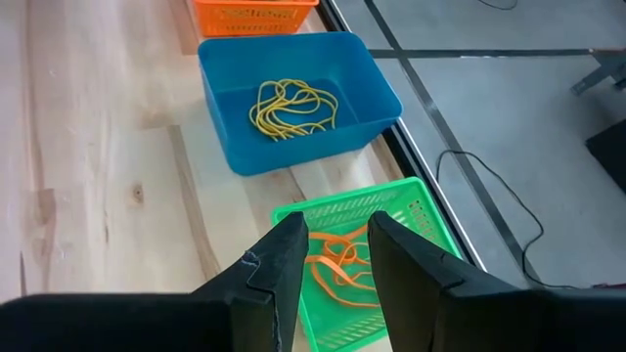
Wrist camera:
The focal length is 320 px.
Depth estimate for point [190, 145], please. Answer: approximately 0.316 metres
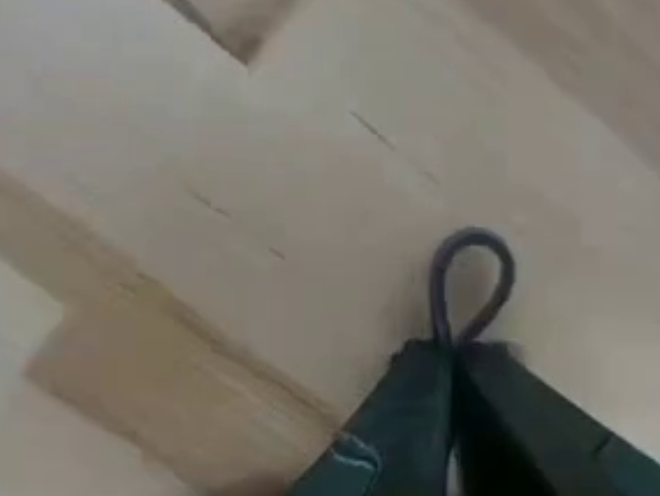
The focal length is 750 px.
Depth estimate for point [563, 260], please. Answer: approximately 0.107 metres
